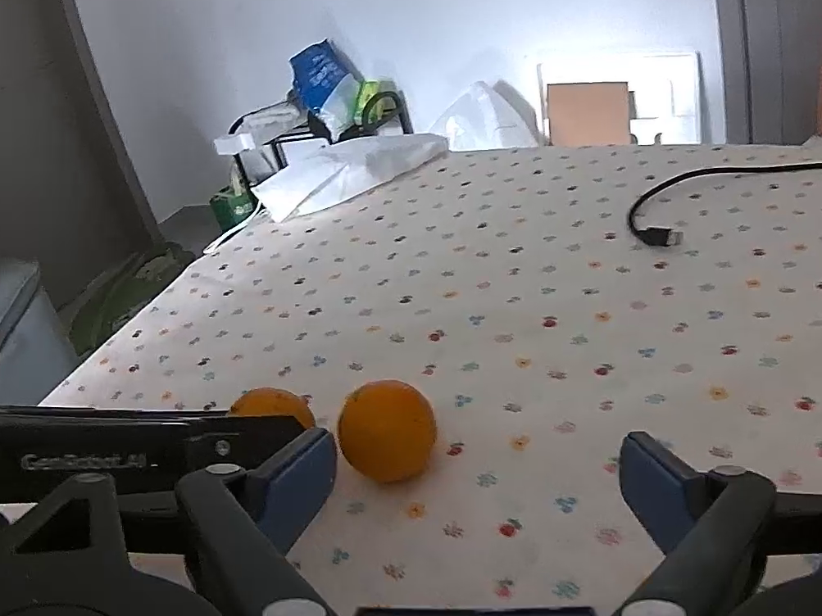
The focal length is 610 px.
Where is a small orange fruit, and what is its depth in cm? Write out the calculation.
Location: (387, 418)
Edge pixels: (369, 476), (405, 383)
Apparent span = sqrt((405 - 369)**2 + (476 - 383)**2) = 100 px
Actual span ~ 3.8 cm
Depth = focal length * actual span / apparent span = 610 * 3.8 / 100 = 23.2 cm
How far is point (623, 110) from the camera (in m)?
1.596
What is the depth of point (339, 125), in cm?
179.9
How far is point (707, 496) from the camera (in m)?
0.094
